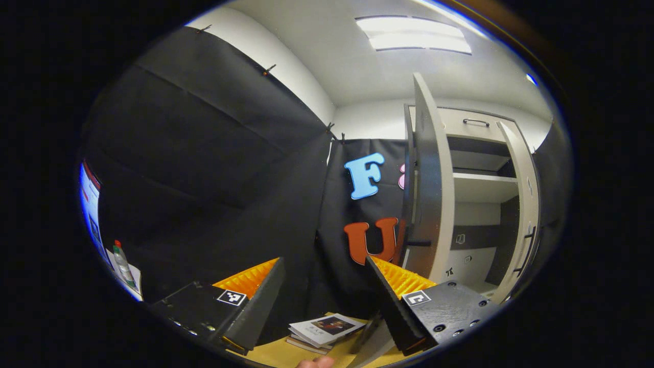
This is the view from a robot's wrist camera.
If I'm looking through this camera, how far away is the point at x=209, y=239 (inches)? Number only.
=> 17
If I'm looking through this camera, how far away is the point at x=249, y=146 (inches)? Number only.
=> 24
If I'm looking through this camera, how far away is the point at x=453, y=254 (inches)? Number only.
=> 18
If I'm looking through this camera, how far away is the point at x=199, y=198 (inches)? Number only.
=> 17
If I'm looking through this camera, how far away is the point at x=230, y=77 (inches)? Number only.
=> 17
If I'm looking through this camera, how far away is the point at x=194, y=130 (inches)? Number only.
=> 15
